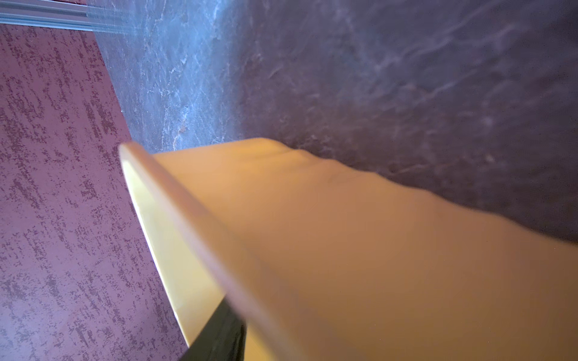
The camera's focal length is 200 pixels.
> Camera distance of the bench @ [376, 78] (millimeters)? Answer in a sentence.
The camera is separated from the bench @ [376, 78] by 68 mm.
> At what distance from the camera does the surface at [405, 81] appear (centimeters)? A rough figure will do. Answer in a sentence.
The surface at [405, 81] lies at roughly 6 cm from the camera.
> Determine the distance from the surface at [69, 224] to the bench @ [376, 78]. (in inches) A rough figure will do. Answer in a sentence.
Measured in 3D, the distance from the surface at [69, 224] to the bench @ [376, 78] is 26 in.
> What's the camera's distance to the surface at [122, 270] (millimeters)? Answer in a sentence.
The surface at [122, 270] sits 527 mm from the camera.
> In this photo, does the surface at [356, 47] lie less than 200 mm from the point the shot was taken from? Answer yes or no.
yes
